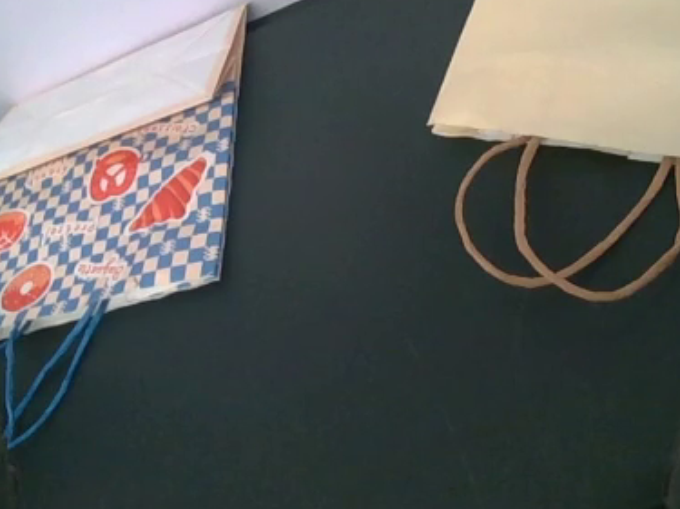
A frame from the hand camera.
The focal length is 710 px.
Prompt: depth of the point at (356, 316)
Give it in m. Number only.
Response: 0.403

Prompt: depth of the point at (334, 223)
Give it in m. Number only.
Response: 0.444

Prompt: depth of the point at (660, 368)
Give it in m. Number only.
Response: 0.320

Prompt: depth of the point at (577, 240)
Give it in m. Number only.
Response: 0.366

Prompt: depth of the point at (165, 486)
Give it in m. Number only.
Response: 0.404

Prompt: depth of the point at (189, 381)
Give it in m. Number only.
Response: 0.433

